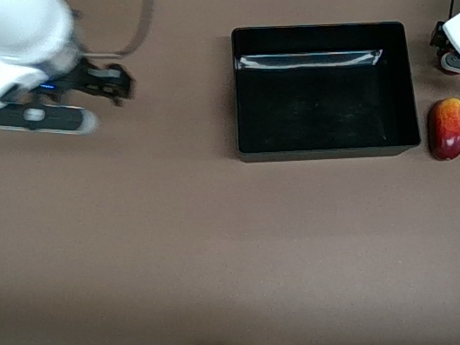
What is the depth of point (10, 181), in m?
1.065
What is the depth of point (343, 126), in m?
1.097
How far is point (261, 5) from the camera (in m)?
1.185
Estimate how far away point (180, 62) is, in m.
1.143
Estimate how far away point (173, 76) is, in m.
1.138
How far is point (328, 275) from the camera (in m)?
1.012
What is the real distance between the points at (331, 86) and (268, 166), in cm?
20.5
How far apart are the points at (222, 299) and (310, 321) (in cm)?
15.8
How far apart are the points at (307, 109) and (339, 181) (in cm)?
15.2
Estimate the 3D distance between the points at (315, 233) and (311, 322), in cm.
15.4
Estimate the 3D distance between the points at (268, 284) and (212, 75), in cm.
41.3
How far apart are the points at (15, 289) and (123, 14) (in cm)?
56.8
